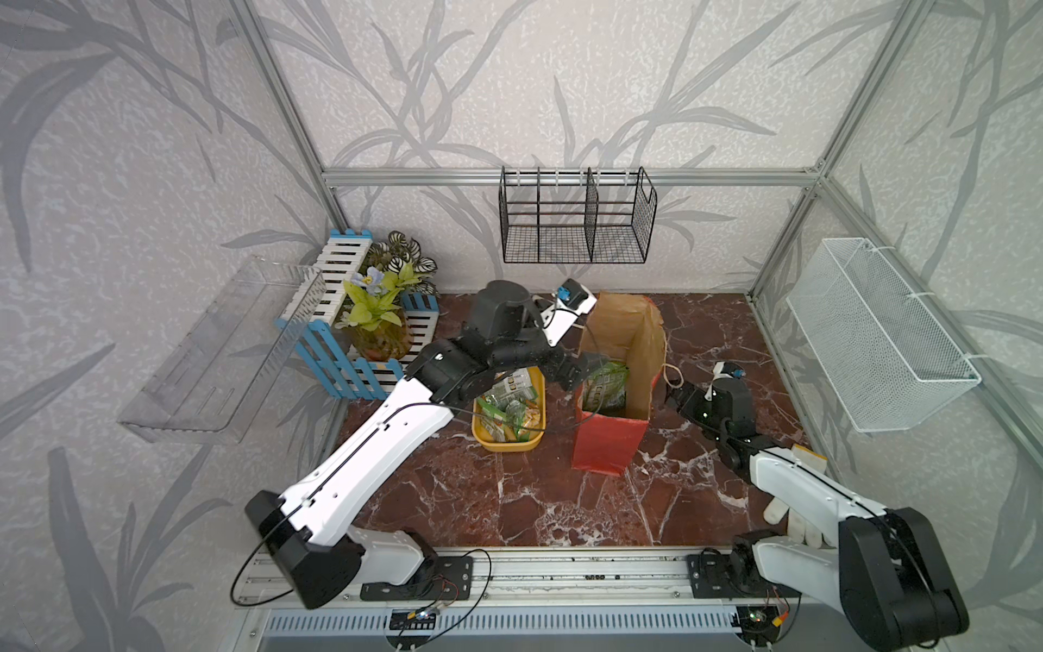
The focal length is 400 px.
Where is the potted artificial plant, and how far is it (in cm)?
(377, 314), 85.1 cm
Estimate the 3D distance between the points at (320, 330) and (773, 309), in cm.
121.1
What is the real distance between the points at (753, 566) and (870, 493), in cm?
40.0
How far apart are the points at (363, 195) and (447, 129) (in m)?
0.293
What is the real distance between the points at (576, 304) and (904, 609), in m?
0.477
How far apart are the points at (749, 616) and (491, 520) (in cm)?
54.3
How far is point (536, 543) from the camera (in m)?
0.796
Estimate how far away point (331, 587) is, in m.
0.425
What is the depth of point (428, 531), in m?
0.809
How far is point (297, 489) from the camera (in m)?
0.407
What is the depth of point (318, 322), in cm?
78.7
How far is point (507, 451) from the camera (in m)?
0.911
